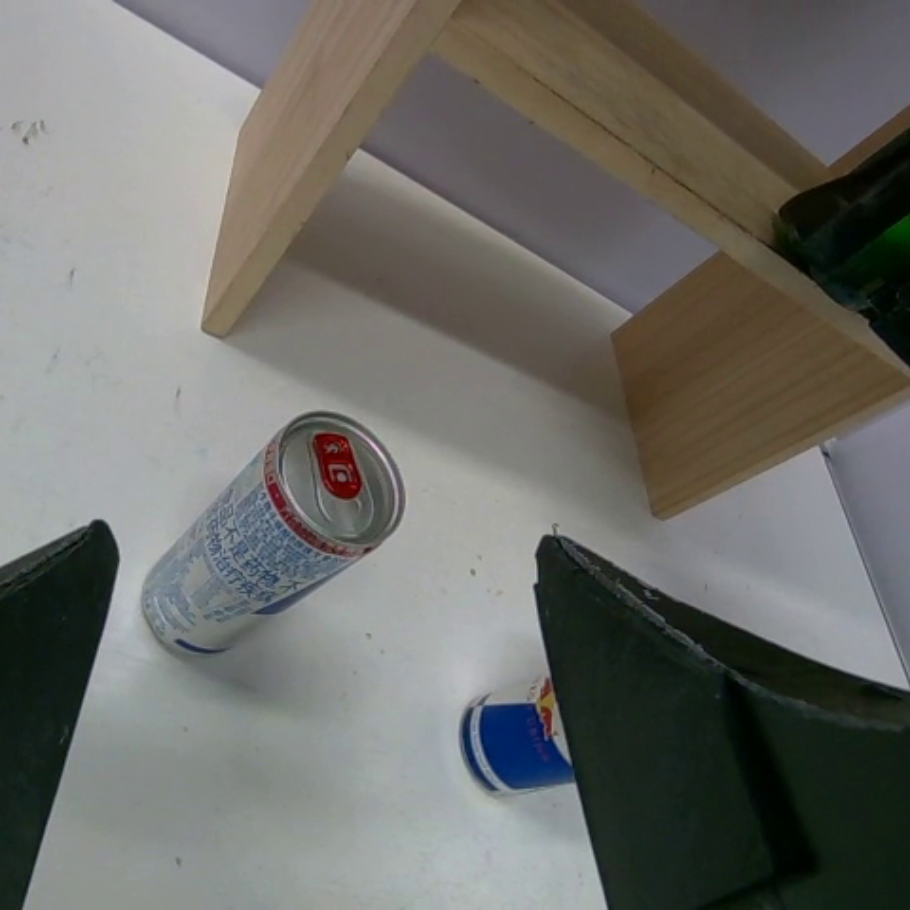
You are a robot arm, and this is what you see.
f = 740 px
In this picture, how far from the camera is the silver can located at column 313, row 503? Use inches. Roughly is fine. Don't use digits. ten inches
